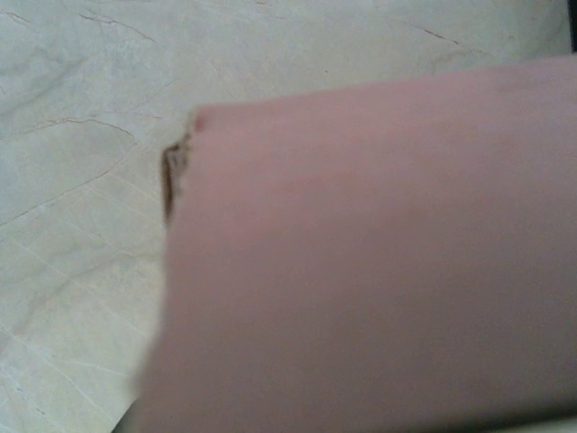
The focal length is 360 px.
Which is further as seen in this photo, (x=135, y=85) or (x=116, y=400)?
(x=135, y=85)

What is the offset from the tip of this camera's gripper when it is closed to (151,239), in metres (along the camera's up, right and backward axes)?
(0.024, -0.066, -0.081)

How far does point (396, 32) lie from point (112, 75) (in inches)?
5.97

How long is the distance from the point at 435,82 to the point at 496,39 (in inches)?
1.37

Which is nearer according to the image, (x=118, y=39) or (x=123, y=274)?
(x=123, y=274)

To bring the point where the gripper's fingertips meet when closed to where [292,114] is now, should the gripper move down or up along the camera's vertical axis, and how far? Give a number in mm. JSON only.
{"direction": "up", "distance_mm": 87}

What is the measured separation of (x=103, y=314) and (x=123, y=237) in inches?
1.51

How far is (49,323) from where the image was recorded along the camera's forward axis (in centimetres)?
17.5

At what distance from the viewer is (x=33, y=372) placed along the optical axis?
17.2 centimetres

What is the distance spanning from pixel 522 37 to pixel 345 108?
3.49 inches

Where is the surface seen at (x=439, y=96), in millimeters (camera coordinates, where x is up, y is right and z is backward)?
(58, 75, -168)

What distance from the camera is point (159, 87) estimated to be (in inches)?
7.37

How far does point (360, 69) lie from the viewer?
17.4 cm

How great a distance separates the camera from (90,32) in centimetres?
19.9

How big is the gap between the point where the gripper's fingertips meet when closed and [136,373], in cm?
10.7

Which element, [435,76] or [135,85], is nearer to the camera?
[435,76]

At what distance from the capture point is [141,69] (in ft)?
0.62

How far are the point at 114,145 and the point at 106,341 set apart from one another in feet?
0.32

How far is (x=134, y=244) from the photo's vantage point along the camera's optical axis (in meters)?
0.17

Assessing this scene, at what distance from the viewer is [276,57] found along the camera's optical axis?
181 mm

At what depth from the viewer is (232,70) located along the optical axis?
18.3cm

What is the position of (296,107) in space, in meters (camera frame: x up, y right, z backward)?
(0.055, 0.006, -0.176)

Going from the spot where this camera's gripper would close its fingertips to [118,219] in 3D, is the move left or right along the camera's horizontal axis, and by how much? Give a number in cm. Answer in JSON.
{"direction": "left", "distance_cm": 8.4}

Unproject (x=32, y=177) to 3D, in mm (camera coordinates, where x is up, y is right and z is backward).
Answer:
(22, -135, -189)

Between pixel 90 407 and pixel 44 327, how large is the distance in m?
0.04
